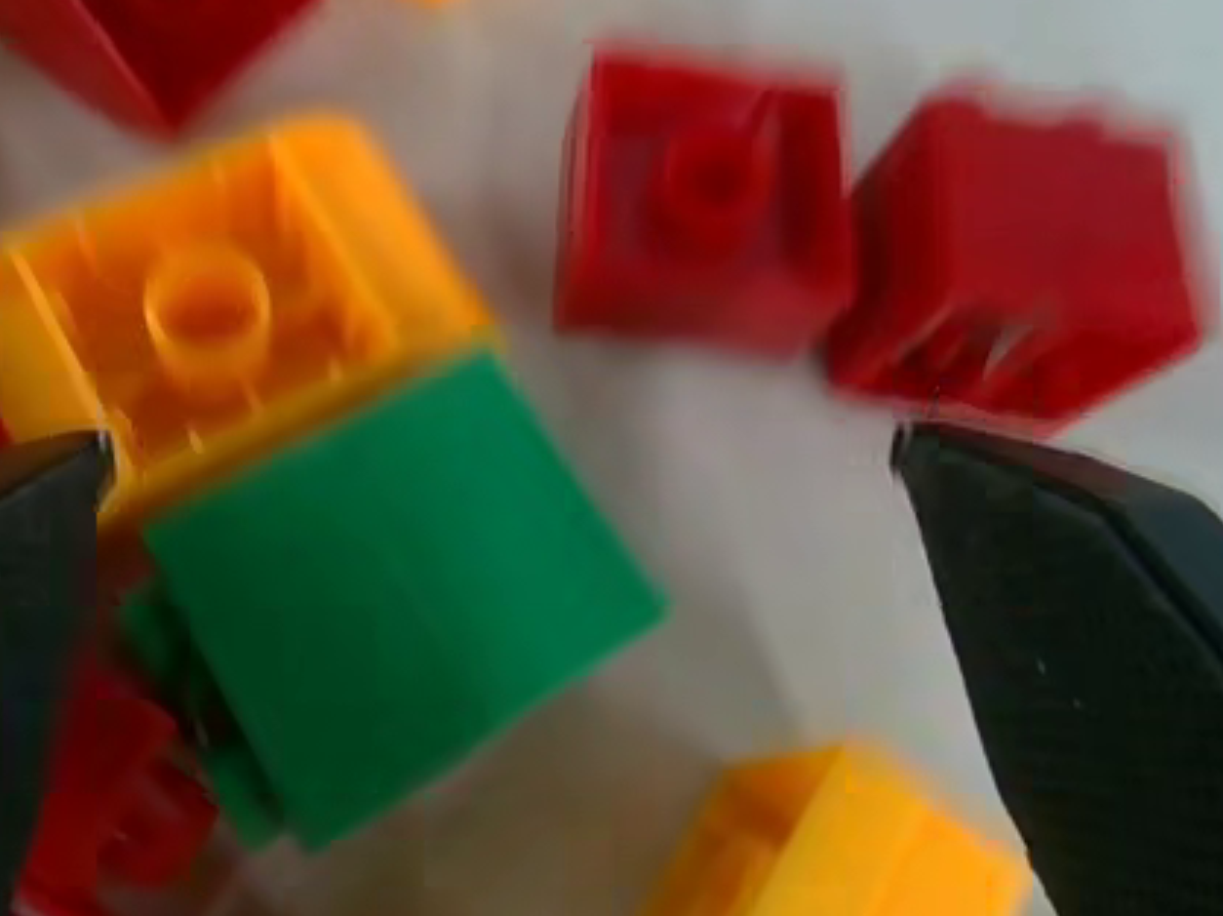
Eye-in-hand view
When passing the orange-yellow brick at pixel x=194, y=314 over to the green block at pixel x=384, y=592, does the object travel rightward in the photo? yes
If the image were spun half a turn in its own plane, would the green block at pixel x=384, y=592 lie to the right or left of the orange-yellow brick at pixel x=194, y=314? left
